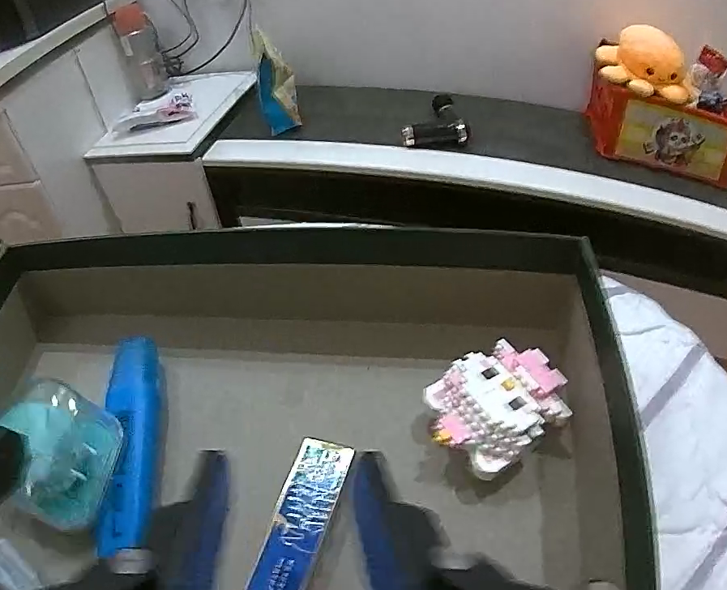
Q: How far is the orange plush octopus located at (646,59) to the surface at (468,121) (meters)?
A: ~0.408 metres.
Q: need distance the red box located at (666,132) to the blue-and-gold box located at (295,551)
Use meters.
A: ~1.017 metres.
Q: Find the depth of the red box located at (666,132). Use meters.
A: ~0.827 metres.
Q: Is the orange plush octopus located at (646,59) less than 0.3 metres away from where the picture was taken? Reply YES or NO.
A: NO.
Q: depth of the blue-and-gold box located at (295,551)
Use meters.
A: ~0.147 metres.
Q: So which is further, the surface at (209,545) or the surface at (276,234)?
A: The surface at (276,234).
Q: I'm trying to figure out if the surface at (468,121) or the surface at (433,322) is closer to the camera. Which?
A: The surface at (433,322).
